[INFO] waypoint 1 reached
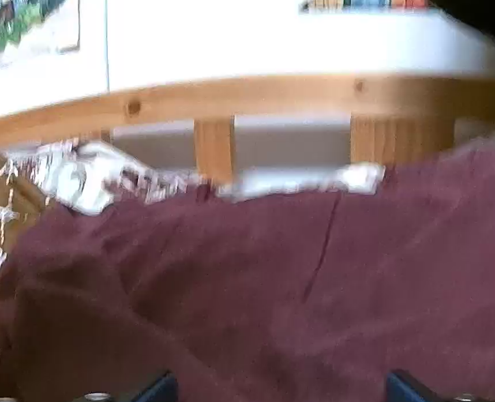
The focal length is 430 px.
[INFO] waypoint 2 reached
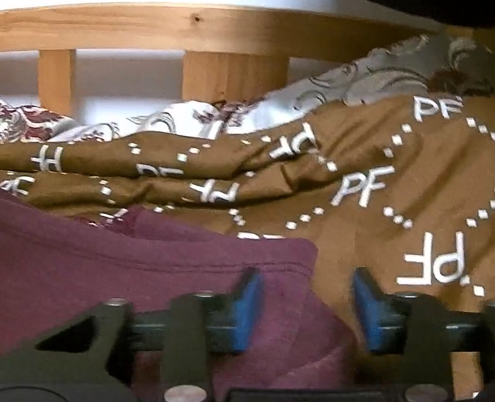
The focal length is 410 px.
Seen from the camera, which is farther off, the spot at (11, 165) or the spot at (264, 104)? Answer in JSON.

{"answer": "spot at (264, 104)"}

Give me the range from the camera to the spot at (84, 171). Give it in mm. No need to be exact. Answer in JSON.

{"answer_mm": 285}

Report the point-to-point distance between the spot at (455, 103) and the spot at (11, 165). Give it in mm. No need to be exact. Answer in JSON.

{"answer_mm": 335}

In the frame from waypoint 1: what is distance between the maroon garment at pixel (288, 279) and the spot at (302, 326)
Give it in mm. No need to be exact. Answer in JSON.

{"answer_mm": 40}

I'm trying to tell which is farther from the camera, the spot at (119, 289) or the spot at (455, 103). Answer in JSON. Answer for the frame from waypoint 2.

{"answer": "spot at (455, 103)"}

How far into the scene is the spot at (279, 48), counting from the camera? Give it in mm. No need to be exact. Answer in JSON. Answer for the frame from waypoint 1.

{"answer_mm": 542}

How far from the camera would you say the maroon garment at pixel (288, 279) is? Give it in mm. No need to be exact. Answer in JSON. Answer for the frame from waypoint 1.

{"answer_mm": 271}

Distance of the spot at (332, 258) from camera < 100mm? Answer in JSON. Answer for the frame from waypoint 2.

{"answer": false}

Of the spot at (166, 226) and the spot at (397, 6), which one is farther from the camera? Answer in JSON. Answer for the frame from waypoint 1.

{"answer": "spot at (397, 6)"}

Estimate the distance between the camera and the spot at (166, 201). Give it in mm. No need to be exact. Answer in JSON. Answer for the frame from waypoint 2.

{"answer_mm": 268}

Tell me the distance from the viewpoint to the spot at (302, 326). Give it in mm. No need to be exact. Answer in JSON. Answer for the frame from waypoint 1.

{"answer_mm": 237}

